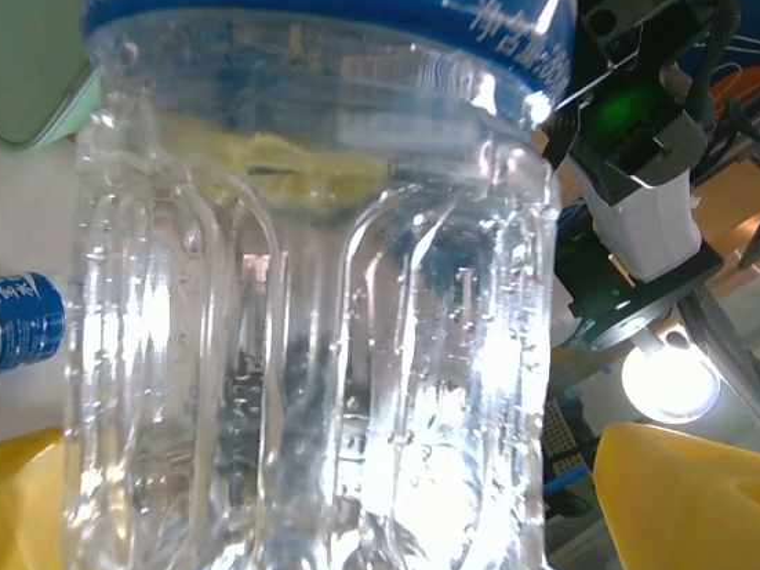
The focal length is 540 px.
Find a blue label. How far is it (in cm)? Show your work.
Location: (31, 308)
Edge pixels: (12, 276), (34, 360)
Span in pixels = sqrt((34 - 12)**2 + (360 - 276)**2) = 87 px
Actual span ~ 5.8 cm
Distance = focal length * actual span / span in pixels = 540 * 5.8 / 87 = 36.0 cm
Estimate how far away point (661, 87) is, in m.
0.221
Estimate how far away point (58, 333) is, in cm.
36.9
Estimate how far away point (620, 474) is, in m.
0.087
